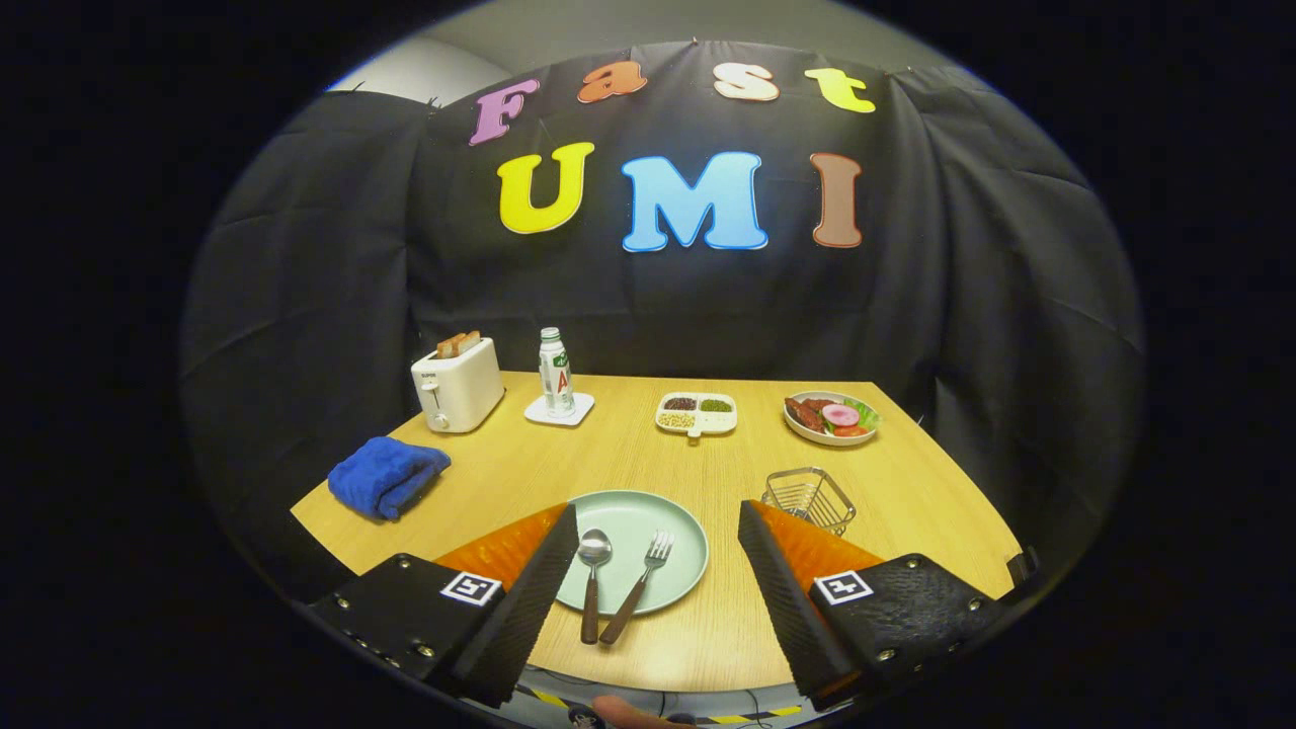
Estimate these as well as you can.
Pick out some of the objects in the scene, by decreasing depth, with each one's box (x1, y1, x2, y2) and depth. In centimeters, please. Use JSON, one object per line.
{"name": "white bottle", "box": [540, 327, 575, 417], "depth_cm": 61.6}
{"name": "white divided tray", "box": [654, 392, 738, 438], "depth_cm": 60.6}
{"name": "plate of food", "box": [784, 391, 882, 447], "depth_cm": 57.2}
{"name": "white toaster", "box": [411, 337, 504, 432], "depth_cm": 55.5}
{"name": "metal wire basket", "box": [761, 467, 856, 536], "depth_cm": 40.3}
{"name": "light green plate", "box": [557, 491, 709, 617], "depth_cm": 37.5}
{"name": "fork", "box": [598, 530, 674, 645], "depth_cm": 32.3}
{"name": "spoon", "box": [577, 529, 612, 644], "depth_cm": 31.9}

